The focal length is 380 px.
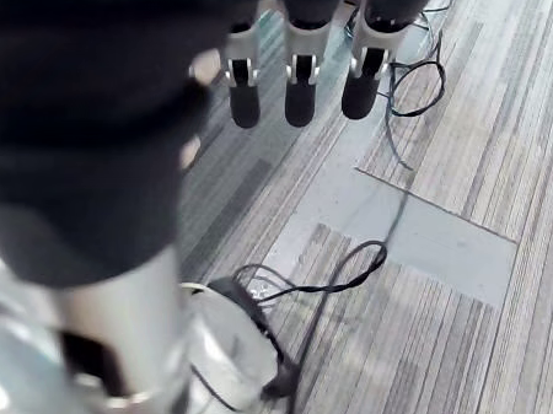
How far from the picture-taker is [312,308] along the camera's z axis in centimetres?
65.2

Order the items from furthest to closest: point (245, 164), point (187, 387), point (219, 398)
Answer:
point (245, 164) > point (219, 398) > point (187, 387)

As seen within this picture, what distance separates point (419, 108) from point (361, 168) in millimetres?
212

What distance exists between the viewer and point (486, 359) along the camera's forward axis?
1.996ft

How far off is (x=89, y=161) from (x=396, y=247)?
2.235 feet

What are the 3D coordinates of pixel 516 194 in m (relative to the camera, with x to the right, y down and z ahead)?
(0.472, -0.024, 0.740)

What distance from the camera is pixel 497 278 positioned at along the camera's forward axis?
0.668 m

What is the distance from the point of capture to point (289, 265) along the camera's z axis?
68.9 centimetres

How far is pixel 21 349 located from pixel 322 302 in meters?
0.542

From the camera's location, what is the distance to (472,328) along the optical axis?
2.066ft

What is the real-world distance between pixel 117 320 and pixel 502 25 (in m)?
1.149

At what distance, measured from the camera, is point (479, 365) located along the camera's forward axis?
23.77 inches

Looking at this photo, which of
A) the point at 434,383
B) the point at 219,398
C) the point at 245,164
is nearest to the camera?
the point at 219,398

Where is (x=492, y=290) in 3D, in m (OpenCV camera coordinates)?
(0.373, 0.144, 0.657)

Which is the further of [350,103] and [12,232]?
[350,103]

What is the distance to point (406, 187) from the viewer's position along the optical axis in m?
0.760

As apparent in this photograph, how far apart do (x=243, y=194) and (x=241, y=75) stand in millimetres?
595

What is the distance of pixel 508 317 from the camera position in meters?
0.636

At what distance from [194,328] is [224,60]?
193 millimetres

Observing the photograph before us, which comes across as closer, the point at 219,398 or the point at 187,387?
the point at 187,387

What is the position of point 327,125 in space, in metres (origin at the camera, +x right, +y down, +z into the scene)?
(0.113, -0.179, 0.838)

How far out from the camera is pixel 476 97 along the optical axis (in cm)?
85.1

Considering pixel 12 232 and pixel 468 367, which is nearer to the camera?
pixel 12 232
